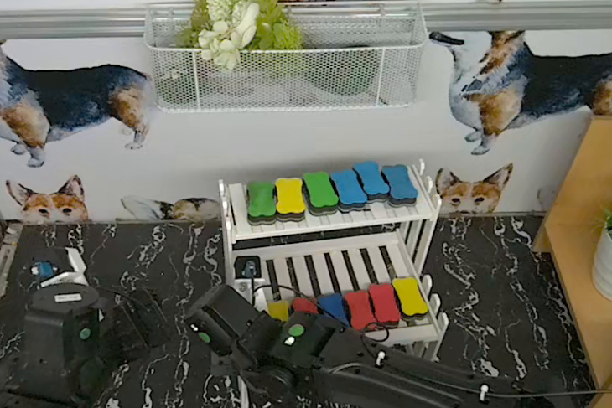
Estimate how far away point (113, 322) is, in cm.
66.5
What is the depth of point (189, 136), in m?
1.136
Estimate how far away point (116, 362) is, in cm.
65.2
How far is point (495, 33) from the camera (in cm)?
100.2
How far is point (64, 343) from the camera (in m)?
0.538
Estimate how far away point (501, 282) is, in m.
1.145
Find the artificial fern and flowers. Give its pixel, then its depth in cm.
(235, 18), 80.7 cm
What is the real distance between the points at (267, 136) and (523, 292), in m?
0.543
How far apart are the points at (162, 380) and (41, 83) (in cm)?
53.0
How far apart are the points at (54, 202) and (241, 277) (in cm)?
63.4
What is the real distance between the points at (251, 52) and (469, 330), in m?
0.588
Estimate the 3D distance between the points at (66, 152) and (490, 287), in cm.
81.3
